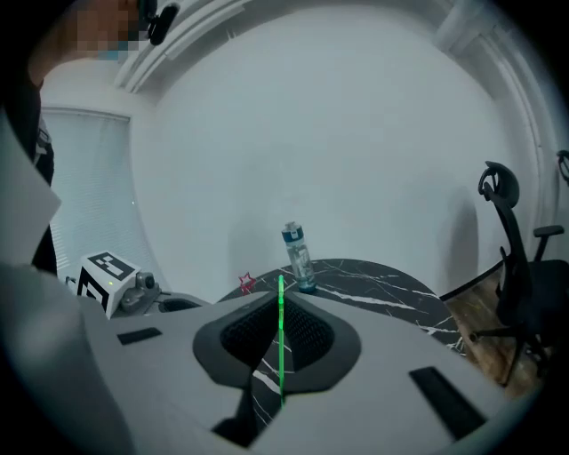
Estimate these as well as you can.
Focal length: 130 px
> Distance of pixel 252,166 from the lens? In centimeters, please.
Its depth is about 72.4 centimeters.
> Distance of pixel 158,240 from the lens? In centimeters, please.
Its depth is about 99.2 centimeters.
> Distance of pixel 309,130 from the lens? In centimeters, please.
Its depth is about 62.1 centimeters.
